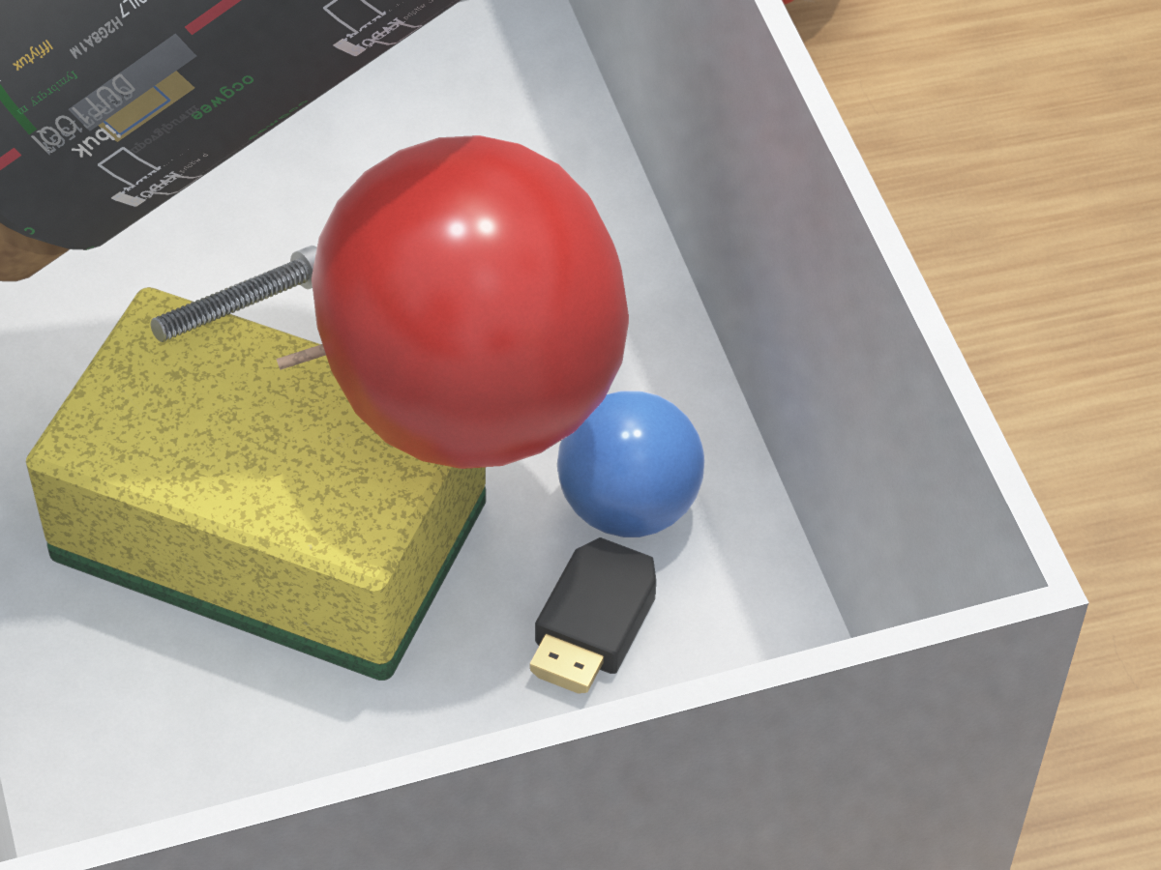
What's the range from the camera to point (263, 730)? approx. 23.4 in
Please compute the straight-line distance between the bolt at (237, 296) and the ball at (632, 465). approx. 3.8 in
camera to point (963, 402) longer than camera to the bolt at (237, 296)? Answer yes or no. no
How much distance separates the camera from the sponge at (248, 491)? approx. 23.0 in
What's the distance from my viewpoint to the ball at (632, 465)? approx. 23.7 in
